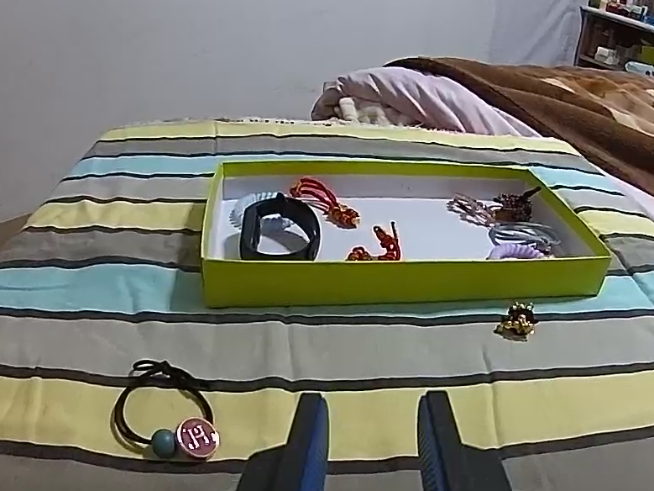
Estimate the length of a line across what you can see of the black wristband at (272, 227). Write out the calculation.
Actual size ≈ 5.4 cm
Edges: (241, 227), (320, 227)
Size in pixels = 320 - 241 = 79 px
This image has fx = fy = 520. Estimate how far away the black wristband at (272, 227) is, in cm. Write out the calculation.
Depth = focal length × actual size / size in pixels = 520 × 5.4 / 79 = 35.5 cm
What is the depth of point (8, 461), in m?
0.187
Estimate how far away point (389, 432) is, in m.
0.240
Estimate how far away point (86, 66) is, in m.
1.118
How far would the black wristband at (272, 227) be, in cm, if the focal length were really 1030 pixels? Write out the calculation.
Depth = focal length × actual size / size in pixels = 1030 × 5.4 / 79 = 70.4 cm
